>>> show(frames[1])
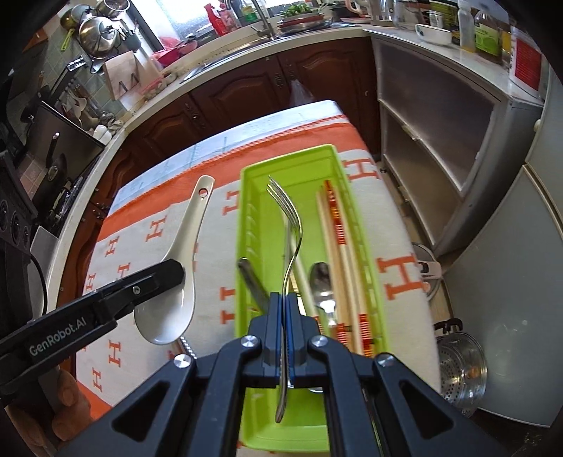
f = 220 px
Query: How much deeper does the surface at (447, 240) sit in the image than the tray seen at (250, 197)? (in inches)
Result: 12.9 in
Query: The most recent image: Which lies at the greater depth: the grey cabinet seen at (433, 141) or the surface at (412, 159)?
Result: the surface at (412, 159)
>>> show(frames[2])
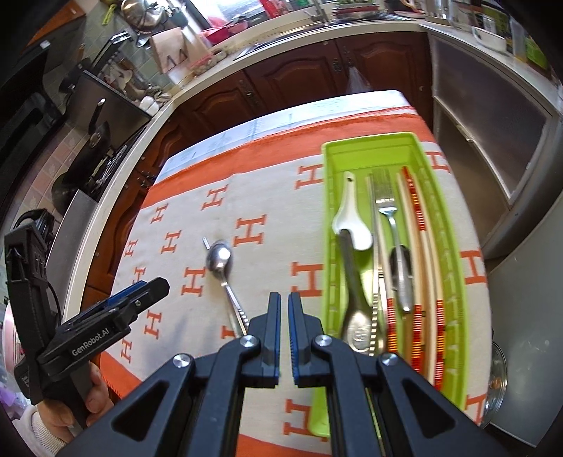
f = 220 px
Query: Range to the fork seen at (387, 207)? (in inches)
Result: 8.4 in
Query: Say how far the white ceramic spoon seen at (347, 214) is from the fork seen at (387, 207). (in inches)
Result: 1.9 in
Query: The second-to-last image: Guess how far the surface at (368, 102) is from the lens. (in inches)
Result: 29.9 in
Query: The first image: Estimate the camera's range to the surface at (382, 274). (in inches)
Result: 7.6 in
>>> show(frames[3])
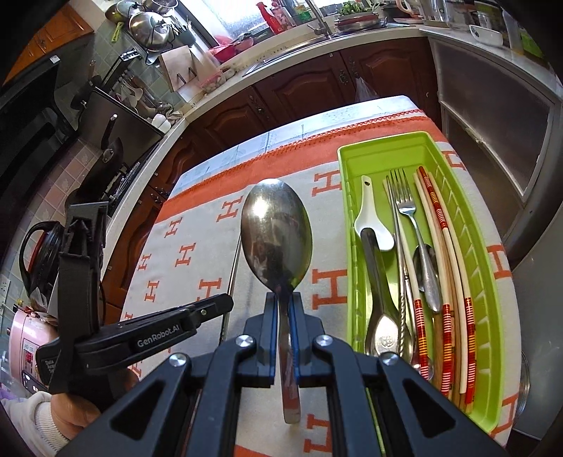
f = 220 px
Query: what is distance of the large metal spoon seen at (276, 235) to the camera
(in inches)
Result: 4.5 in
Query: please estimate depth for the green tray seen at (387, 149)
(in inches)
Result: 8.7 in
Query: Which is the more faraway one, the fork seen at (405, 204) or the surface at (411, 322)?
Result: the fork seen at (405, 204)
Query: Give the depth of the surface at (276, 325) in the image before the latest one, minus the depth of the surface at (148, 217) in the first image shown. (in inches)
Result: -11.0 in
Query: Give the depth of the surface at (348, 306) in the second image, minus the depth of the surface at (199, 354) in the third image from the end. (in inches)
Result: -1.2 in
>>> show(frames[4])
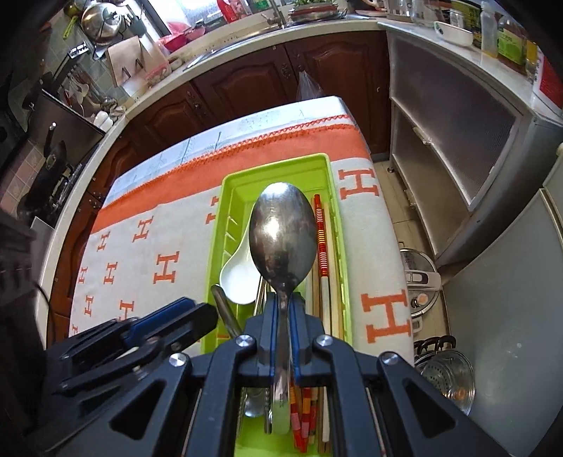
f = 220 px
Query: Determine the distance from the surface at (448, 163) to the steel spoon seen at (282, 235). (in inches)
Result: 22.8 in
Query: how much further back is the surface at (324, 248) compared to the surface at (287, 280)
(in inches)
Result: 3.1 in
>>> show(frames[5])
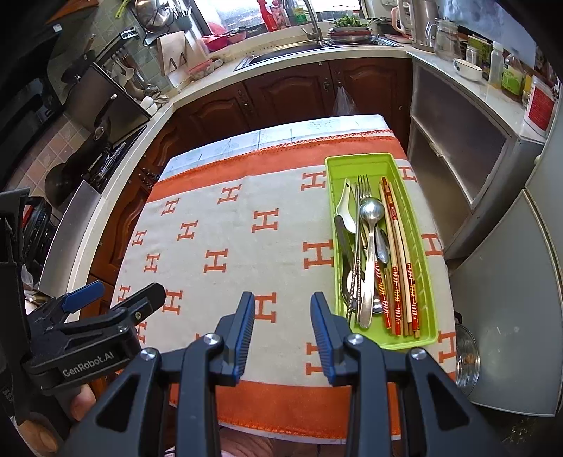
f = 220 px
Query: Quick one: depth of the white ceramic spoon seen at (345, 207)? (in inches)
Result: 12.8 in
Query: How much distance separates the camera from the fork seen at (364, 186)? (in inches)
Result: 13.3 in
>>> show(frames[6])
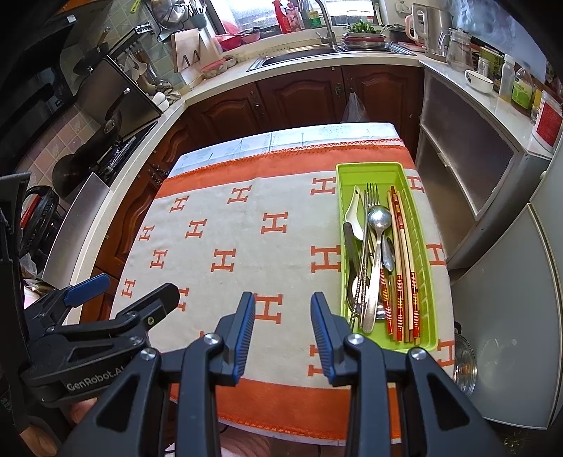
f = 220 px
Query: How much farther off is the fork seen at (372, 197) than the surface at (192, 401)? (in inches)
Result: 11.5 in
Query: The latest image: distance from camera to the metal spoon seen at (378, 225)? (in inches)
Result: 11.8 in
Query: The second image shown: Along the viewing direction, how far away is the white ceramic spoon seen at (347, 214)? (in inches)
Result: 8.8 in
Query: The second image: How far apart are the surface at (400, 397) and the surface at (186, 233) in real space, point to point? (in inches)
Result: 14.4 in
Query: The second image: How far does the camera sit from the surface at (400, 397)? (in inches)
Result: 1.8 in
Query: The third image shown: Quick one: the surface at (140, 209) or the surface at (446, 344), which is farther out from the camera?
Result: the surface at (140, 209)
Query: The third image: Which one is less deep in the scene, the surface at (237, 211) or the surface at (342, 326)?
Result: the surface at (342, 326)
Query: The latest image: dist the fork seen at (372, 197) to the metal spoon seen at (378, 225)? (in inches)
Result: 2.6 in
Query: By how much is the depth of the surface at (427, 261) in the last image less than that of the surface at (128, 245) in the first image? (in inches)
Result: 5.2 in
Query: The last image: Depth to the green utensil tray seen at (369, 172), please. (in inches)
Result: 13.5 in
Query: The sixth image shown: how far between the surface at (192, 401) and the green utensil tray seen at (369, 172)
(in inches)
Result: 15.2 in
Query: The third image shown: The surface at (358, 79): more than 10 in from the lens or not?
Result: yes
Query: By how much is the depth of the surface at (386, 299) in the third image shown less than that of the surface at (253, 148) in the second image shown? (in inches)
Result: 8.6 in
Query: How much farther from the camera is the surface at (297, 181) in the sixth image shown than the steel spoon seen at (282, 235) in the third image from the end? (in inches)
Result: 11.7 in
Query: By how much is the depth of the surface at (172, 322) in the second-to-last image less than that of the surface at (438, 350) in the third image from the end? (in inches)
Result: 4.4 in
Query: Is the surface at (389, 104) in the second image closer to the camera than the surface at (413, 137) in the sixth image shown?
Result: yes
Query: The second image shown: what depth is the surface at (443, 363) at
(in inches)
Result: 4.8 in
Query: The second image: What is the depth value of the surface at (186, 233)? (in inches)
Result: 13.6 in
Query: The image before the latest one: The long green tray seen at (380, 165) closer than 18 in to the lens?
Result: yes
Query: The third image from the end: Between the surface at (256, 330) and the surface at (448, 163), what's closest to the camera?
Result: the surface at (256, 330)
